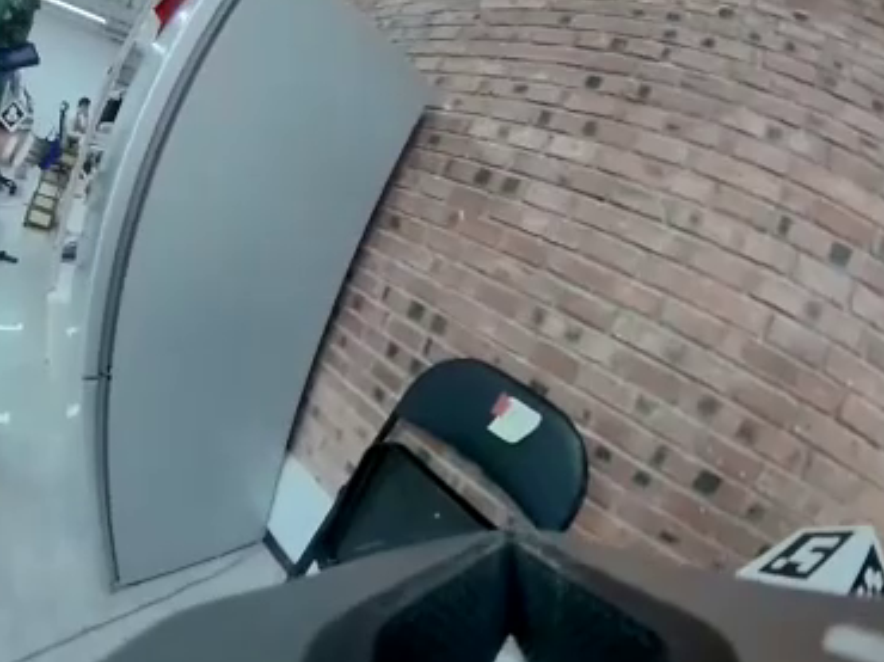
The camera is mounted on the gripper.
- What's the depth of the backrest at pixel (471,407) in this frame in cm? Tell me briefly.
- The z-distance from the camera to the backrest at pixel (471,407) is 70.7 centimeters.
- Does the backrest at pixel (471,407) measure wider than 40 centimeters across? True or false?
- false
